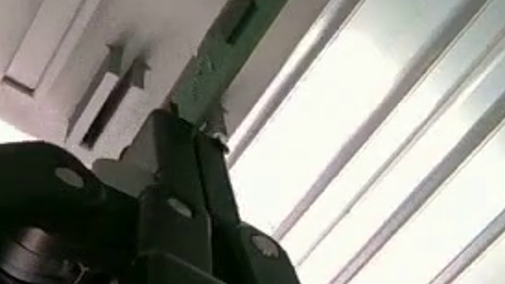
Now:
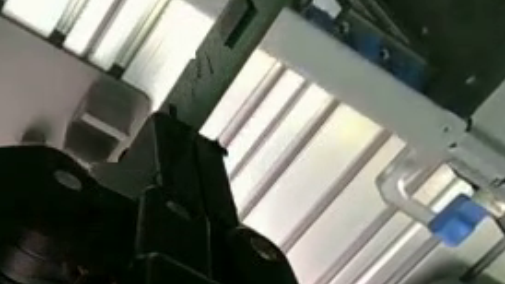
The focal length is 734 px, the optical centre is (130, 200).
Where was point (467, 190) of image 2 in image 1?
out of view
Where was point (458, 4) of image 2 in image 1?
out of view
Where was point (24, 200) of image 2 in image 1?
on the gripper
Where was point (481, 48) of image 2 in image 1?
out of view
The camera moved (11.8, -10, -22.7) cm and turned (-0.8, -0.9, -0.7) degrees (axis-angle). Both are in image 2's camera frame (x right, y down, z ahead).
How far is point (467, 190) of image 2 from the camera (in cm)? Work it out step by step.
Same point in image 1: out of view, so can't triangulate
Depth ≈ 30.1 cm
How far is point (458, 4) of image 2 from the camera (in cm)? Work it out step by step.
Same point in image 1: out of view, so can't triangulate
Depth ≈ 30.5 cm
